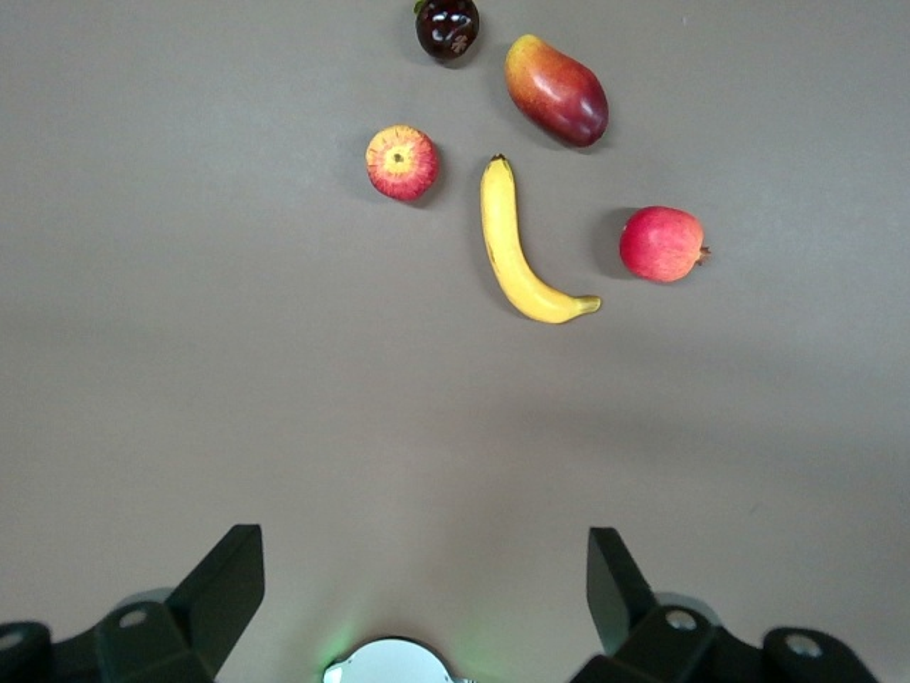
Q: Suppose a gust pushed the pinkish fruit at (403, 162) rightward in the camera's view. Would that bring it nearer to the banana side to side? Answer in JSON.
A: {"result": "yes"}
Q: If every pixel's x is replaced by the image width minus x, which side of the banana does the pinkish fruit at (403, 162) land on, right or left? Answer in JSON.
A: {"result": "right"}
